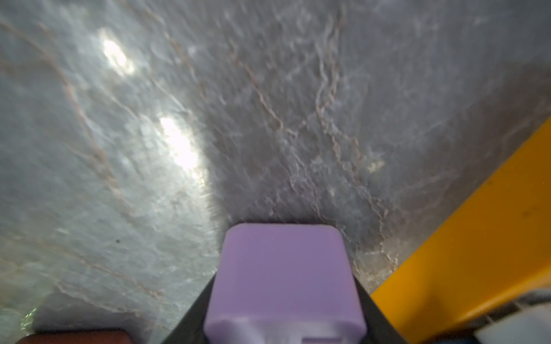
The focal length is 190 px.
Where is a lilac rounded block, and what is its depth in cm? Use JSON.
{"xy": [278, 273], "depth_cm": 6.7}
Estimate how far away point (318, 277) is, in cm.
6.6
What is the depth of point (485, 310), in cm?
7.6
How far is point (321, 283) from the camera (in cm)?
6.5
